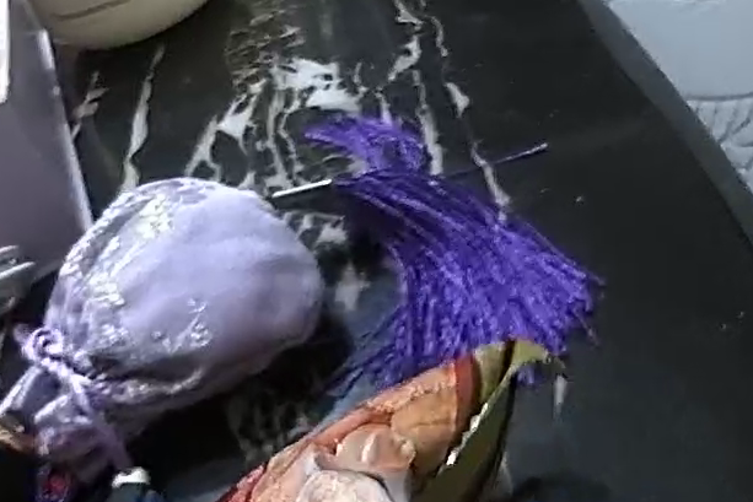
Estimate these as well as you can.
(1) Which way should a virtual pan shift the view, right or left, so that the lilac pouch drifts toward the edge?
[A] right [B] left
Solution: A
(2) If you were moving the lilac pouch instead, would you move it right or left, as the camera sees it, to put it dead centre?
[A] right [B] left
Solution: A
